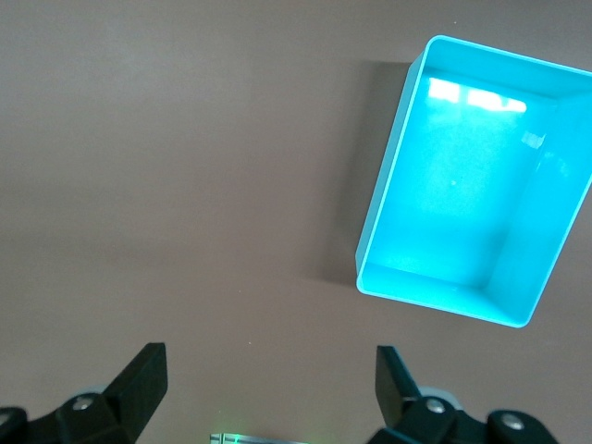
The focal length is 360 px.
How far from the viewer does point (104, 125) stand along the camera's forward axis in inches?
20.73

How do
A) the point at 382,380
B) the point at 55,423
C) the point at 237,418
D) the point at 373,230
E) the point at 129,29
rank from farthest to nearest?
the point at 237,418 > the point at 129,29 > the point at 373,230 > the point at 382,380 > the point at 55,423

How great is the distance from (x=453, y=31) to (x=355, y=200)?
265 millimetres

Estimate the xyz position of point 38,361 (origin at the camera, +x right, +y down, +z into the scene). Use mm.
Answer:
(-464, 246, 633)

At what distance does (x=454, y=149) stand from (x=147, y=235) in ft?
1.598

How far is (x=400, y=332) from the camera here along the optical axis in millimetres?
597

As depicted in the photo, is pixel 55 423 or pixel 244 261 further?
pixel 244 261

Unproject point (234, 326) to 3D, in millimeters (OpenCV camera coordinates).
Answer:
(-108, 175, 604)

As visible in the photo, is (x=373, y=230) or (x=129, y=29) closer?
(x=373, y=230)

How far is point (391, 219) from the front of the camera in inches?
21.60

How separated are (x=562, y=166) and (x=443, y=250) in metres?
0.191

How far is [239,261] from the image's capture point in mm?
574

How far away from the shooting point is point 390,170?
399mm

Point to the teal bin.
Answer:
(388, 194)

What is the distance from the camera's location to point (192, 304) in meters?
0.596

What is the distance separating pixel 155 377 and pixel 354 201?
1.443 feet

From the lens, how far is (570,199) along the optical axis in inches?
16.93

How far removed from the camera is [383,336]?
1.968ft
